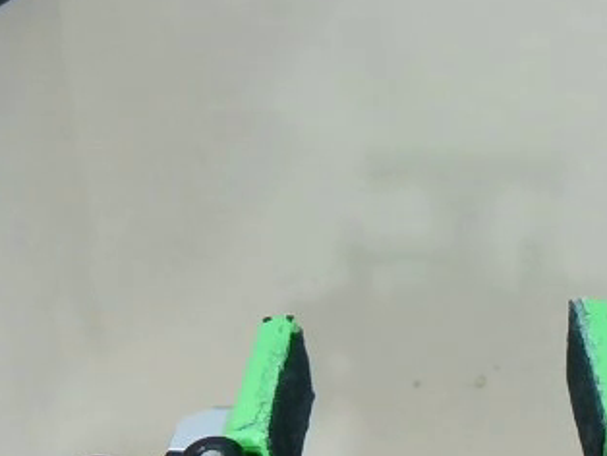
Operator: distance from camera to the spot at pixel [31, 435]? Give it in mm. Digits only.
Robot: 307
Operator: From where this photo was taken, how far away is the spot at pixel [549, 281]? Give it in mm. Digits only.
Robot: 271
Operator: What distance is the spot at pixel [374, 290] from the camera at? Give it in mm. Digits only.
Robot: 281
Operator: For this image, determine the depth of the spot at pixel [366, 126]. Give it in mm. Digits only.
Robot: 280
